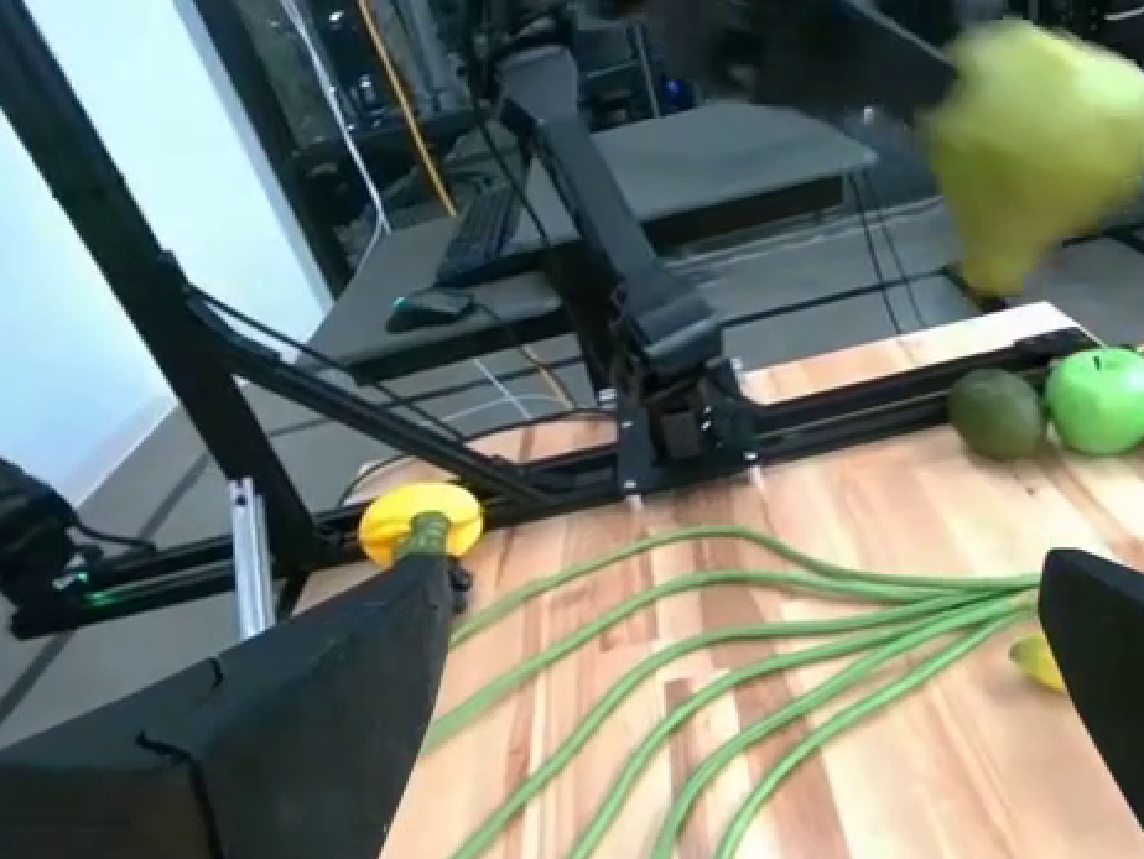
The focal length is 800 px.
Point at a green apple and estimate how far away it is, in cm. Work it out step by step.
Position in the image: (1105, 394)
Endpoints: (1103, 347), (1103, 454)
Size in pixels = 454 - 347 = 107 px
Physical size ≈ 8.1 cm
Distance from the camera = focal length · physical size / size in pixels = 800 · 8.1 / 107 = 60.6 cm
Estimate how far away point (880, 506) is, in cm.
62.8
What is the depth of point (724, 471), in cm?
69.5
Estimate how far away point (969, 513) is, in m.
0.597
